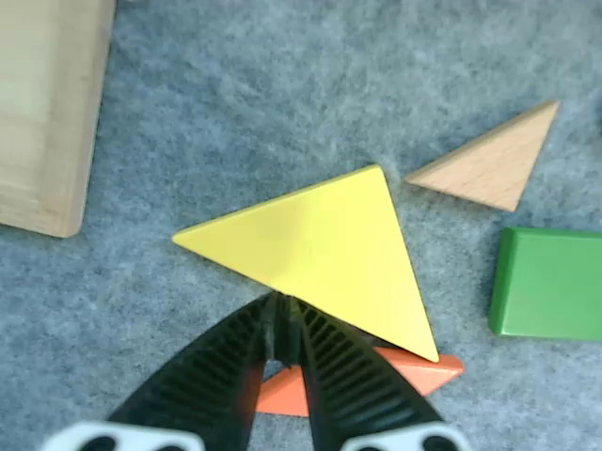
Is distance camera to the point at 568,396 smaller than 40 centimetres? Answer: yes
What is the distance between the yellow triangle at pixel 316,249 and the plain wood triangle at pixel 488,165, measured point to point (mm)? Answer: I get 57 millimetres.
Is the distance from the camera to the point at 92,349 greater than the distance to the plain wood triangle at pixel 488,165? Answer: yes
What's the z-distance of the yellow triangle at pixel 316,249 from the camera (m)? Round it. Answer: Roughly 0.13 metres from the viewpoint.
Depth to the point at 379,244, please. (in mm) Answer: It's 131 millimetres away.
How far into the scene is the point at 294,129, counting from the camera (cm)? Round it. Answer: The point at 294,129 sits about 13 centimetres away.
